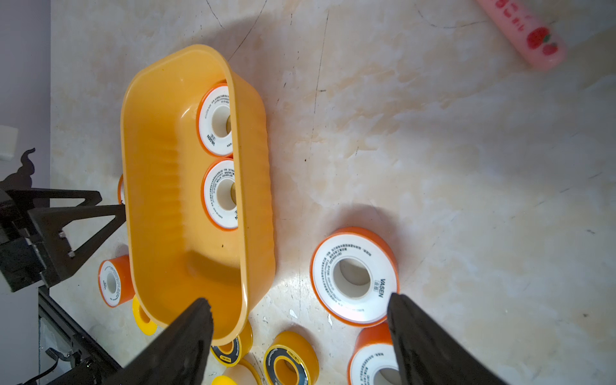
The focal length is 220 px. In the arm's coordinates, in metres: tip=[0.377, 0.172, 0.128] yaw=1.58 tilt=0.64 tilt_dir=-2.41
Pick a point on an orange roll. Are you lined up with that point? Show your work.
Orange roll: at (355, 276)
Going straight down, the gripper lands at: (350, 253)
Error right in the image: about -0.001 m
Error up in the image: about -0.025 m
Image right, in the arm's axes = (cos(yaw), sin(yaw)) = (cos(1.58), sin(1.58)) = (-0.009, 1.000)
Image up, in the arm's axes = (-sin(yaw), cos(yaw)) = (-1.000, -0.009)
Move = error right * image right + error up * image up = -0.001 * (-0.009, 1.000) + (-0.025) * (-1.000, -0.009) = (0.025, -0.001) m
Goal = tip + move = (0.377, 0.172) + (0.025, -0.001) = (0.402, 0.171) m
Length of the move = sqrt(0.025^2 + (-0.001)^2) = 0.025 m
Lined up (within 0.02 m)? 0.025 >= 0.02, so no
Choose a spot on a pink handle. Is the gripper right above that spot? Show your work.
Pink handle: at (523, 36)
Going straight down, the gripper lands at: (350, 253)
Error right in the image: about 0.106 m
Error up in the image: about 0.140 m
Image right, in the arm's axes = (cos(yaw), sin(yaw)) = (cos(1.58), sin(1.58)) = (-0.009, 1.000)
Image up, in the arm's axes = (-sin(yaw), cos(yaw)) = (-1.000, -0.009)
Move = error right * image right + error up * image up = 0.106 * (-0.009, 1.000) + 0.140 * (-1.000, -0.009) = (-0.141, 0.105) m
Goal = tip + move = (0.377, 0.172) + (-0.141, 0.105) = (0.236, 0.277) m
Length of the move = sqrt((-0.141)^2 + 0.105^2) = 0.176 m
Lined up (within 0.02 m)? 0.176 >= 0.02, so no
